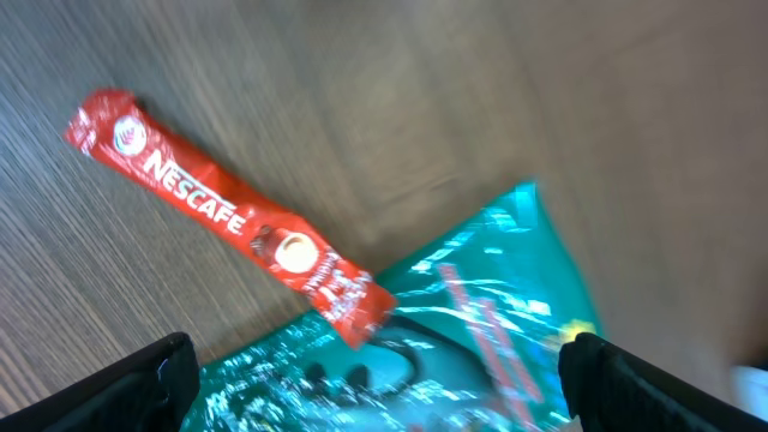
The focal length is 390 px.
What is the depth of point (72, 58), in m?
0.16
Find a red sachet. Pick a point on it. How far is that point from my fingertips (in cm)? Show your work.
Where the fingertips would meet: pixel (381, 355), depth ≈ 9.5 cm
Red sachet: pixel (115, 133), depth ≈ 15.6 cm
Forward = object depth − fingertip depth = 15.6 − 9.5 = 6.1 cm
Right of the fingertips ≈ -10.8 cm
Down from the fingertips ≈ -6.8 cm
Straight-line distance = √(forward² + right² + down²) = √(6.1² + (-10.8)² + (-6.8)²) = 14.1 cm
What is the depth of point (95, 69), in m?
0.16
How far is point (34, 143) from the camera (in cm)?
16.0
